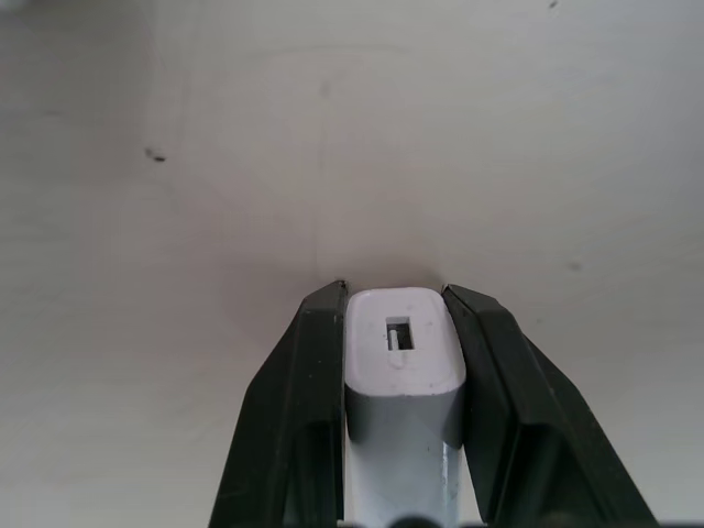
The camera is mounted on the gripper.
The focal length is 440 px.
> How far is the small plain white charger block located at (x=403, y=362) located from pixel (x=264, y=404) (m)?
approximately 0.03 metres
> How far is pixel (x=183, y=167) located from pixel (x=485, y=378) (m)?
approximately 0.07 metres
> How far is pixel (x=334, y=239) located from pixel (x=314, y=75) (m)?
approximately 0.03 metres
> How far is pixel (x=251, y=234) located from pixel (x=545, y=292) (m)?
approximately 0.07 metres
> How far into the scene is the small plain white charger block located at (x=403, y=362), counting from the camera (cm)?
approximately 8 centimetres
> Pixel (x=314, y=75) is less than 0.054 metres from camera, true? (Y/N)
N
